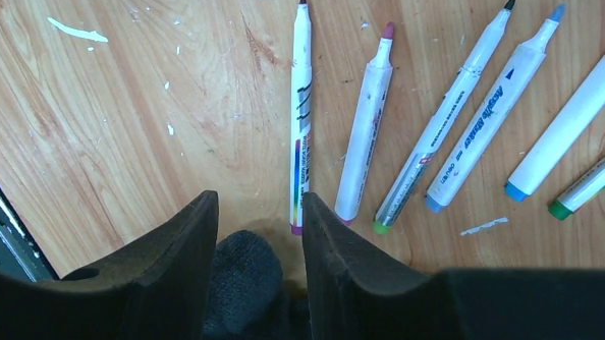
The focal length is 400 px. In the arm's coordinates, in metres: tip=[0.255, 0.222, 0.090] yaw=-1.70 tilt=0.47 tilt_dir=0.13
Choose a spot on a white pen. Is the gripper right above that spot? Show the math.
White pen: pixel (529, 55)
Where the gripper would land: (282, 130)
Error right in the image ≈ 0.112 m
Error up in the image ≈ 0.046 m
Image right, in the arm's axes = (cos(yaw), sin(yaw)) = (cos(-1.70), sin(-1.70)) = (-0.129, -0.992)
Image up, in the arm's axes = (-sin(yaw), cos(yaw)) = (0.992, -0.129)
Move = error right * image right + error up * image up = 0.112 * (-0.129, -0.992) + 0.046 * (0.992, -0.129) = (0.031, -0.117) m
Goal = tip + move = (0.255, 0.222) + (0.031, -0.117) = (0.286, 0.105) m
Distance to move = sqrt(0.031^2 + (-0.117)^2) = 0.121 m
Lined up (within 0.02 m)? 0.121 >= 0.02, so no
